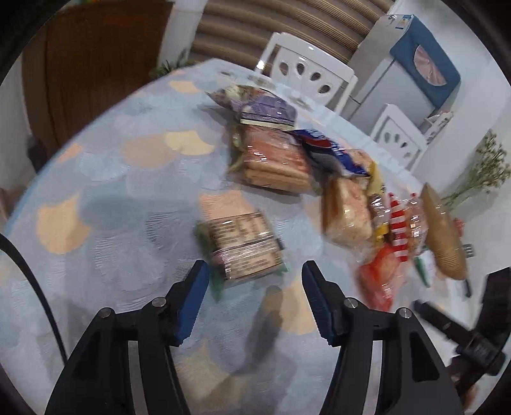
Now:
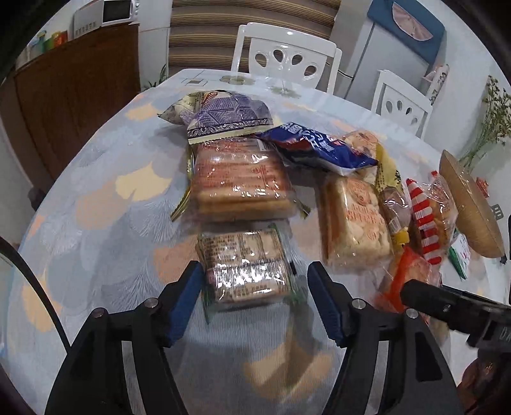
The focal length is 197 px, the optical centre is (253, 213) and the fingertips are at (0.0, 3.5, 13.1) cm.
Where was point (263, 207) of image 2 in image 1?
[292, 181]
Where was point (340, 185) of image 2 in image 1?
[341, 182]
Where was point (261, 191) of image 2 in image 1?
[292, 170]
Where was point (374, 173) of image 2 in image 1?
[366, 182]
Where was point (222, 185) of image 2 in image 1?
[267, 159]
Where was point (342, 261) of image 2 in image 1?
[338, 232]
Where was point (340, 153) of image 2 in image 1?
[346, 159]
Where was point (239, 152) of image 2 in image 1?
[277, 140]
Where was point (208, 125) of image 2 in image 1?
[257, 114]
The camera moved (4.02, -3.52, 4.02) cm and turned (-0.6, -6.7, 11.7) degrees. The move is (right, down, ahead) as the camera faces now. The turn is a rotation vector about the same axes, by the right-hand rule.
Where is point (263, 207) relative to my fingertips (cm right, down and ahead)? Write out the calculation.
Same point in image 1: (292, 181)
Lens distortion: small
With the camera's turn undone = (292, 181) rotated by (0.6, 6.7, -11.7) degrees = (309, 168)
Shift in x = 309 - 263 = 46 px
Pixels from centre = 309 - 253 = 56 px
Depth = (focal length · move right - pixels from centre · move ahead) / shift = (197 · 4.02 - 56 · 4.02) / 46 = (791.94 - 225.12) / 46 = 566.82 / 46 = 12.3 cm
Right of the camera = (x - centre x) · depth / focal length = (263 - 253) · 12.3 / 197 = 0.6 cm
Down from the camera = (y - centre y) · depth / focal length = (207 - 213) · 12.3 / 197 = -0.4 cm
Offset = (right, down, depth) - fingertips = (0.6, -0.4, 12.3) - (0.0, 3.5, 13.1) = (0.6, -3.9, -0.8) cm
Between the fingers? no
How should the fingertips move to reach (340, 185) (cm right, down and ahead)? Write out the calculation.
Same point in image 1: (341, 182)
Lens distortion: too large to triangulate
Depth by eye ≈ 14.6 cm
Right of the camera ≈ 7.0 cm
Down from the camera ≈ -2.3 cm
Offset = (right, down, depth) - fingertips = (7.0, -2.3, 14.6) - (0.0, 3.5, 13.1) = (7.0, -5.8, 1.5) cm
Between the fingers? no
